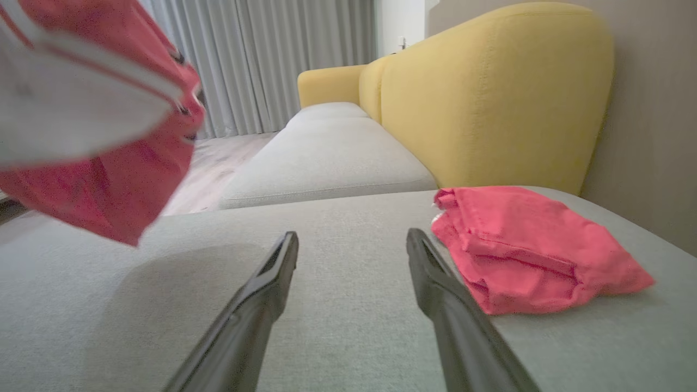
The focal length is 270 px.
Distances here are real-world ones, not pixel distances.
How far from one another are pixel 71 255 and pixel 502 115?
760 mm

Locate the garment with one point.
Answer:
[108,147]

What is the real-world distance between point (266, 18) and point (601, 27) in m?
3.613

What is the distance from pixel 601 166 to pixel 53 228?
1.108m

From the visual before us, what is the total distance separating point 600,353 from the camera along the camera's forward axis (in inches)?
7.29

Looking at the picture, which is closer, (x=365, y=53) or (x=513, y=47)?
(x=513, y=47)

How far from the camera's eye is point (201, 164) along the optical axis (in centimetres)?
237.7

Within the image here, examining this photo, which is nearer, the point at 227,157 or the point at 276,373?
the point at 276,373

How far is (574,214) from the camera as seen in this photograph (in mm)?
283

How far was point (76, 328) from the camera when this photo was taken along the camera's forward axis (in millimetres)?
239

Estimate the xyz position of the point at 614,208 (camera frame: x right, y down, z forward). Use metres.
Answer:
(0.566, -0.020, 0.554)

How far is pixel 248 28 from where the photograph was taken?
10.290 feet

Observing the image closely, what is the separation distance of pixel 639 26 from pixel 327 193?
2.251ft

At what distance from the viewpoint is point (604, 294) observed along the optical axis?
0.736ft

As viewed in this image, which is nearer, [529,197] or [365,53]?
[529,197]

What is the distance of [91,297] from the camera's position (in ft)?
0.901

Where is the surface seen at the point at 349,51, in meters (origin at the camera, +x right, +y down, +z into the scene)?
(0.002, -2.079, 3.322)

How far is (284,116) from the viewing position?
3598mm
